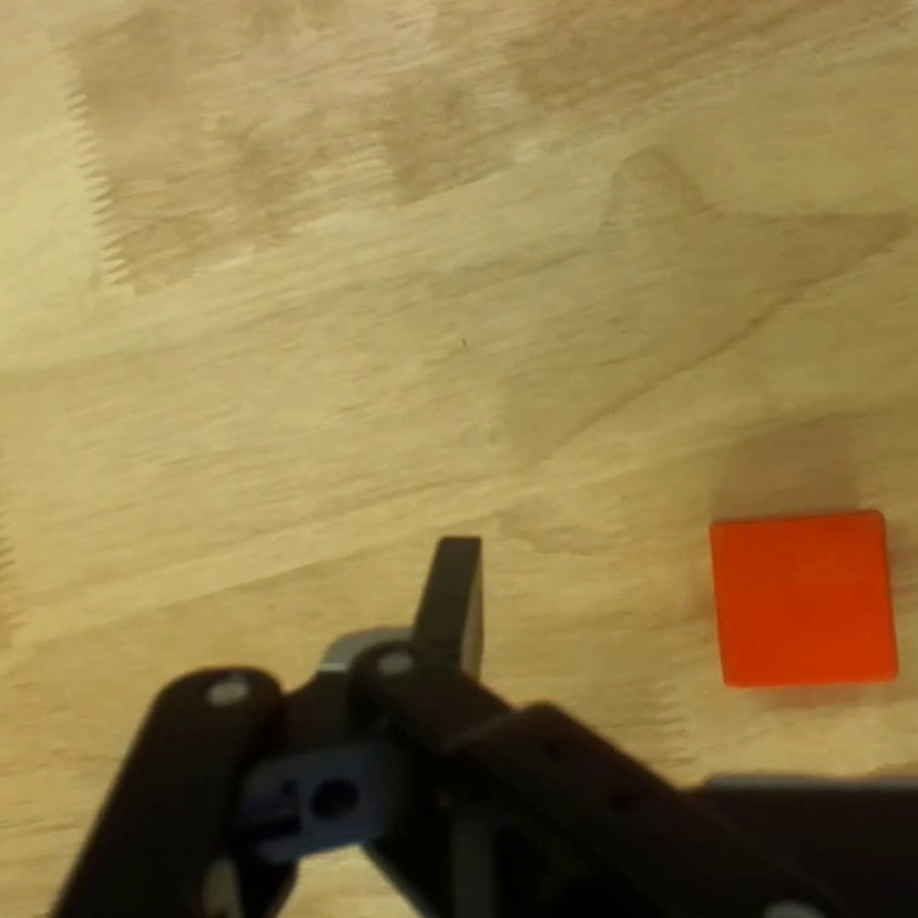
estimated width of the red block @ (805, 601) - 1.3 inches
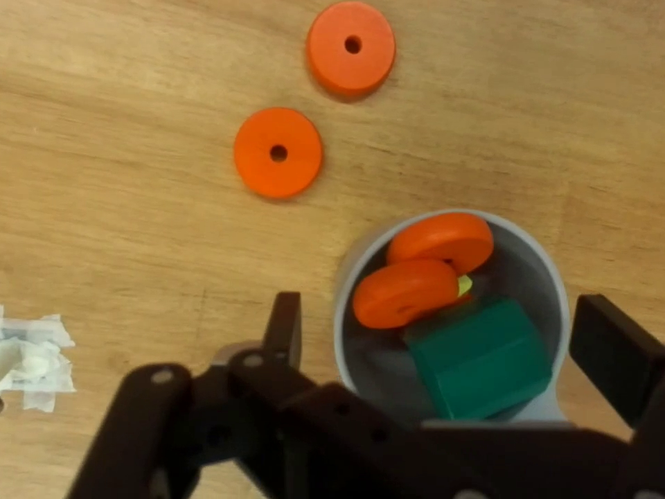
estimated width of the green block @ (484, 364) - 1.7 inches
